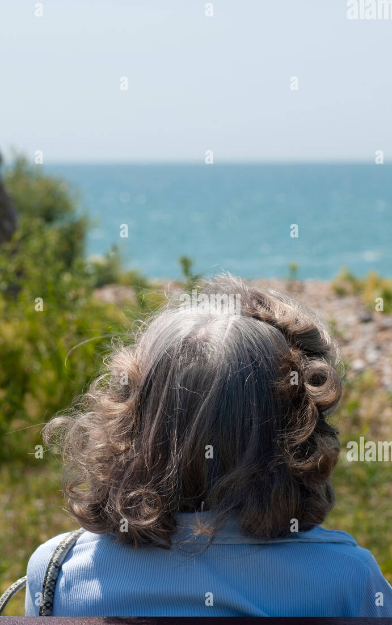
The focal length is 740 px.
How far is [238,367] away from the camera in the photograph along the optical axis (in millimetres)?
1316

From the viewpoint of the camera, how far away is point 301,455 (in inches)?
52.9

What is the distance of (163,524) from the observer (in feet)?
4.41

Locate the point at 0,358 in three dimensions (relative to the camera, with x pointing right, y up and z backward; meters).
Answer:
(-1.35, -0.32, -5.13)

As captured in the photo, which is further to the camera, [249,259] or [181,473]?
[249,259]

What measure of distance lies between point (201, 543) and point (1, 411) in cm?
373

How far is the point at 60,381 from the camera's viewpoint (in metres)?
4.83

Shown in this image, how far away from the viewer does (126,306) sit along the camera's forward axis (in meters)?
4.80

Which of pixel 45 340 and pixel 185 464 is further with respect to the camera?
pixel 45 340

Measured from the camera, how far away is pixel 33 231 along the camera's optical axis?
7836 mm

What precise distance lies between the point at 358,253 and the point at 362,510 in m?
36.4

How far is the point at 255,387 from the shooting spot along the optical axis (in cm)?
132

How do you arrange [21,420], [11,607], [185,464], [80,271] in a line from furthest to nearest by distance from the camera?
[80,271] → [21,420] → [11,607] → [185,464]

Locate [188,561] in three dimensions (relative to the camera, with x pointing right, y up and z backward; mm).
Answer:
(-14, -447, -1309)

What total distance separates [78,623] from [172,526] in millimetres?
237

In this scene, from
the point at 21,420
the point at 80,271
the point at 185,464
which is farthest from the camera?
the point at 80,271

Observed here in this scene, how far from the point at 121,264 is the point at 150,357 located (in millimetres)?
9593

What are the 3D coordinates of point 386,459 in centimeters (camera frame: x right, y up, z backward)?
(119, -92, -456)

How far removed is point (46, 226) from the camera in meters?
10.2

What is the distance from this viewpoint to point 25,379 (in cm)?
512

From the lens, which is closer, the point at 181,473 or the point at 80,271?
the point at 181,473

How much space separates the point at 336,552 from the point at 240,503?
0.19 meters

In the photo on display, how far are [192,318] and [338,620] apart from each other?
0.59 meters
